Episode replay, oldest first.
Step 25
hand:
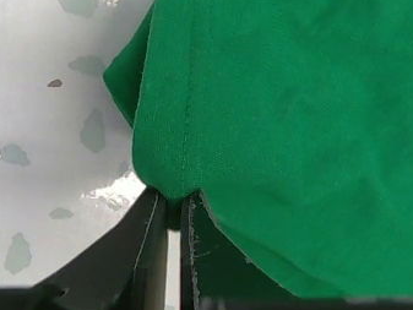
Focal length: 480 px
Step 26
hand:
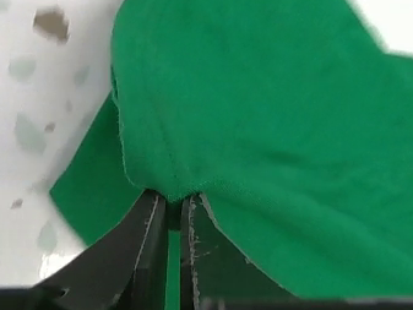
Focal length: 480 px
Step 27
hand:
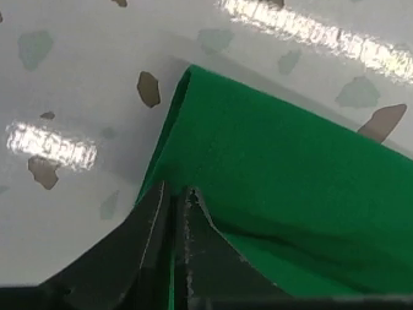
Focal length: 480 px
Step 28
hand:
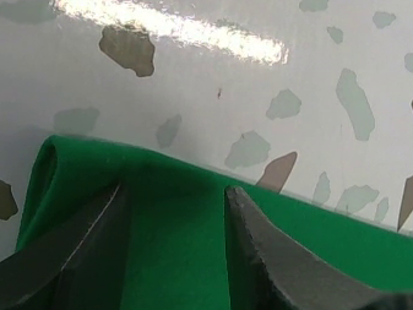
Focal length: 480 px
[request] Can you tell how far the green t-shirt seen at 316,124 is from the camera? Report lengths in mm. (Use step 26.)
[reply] ~297 millimeters.
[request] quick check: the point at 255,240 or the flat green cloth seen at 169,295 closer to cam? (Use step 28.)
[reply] The point at 255,240.
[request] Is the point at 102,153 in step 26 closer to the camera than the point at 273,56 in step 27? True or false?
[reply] False.
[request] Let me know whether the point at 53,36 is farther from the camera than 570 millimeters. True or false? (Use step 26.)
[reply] False.
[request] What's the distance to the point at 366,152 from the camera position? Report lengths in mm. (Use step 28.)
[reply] ~193 millimeters.
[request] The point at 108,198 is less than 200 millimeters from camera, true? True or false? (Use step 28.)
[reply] True.
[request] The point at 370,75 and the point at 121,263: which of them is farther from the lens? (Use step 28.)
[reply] The point at 370,75.
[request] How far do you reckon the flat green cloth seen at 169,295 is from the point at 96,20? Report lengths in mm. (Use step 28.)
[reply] ~100 millimeters.
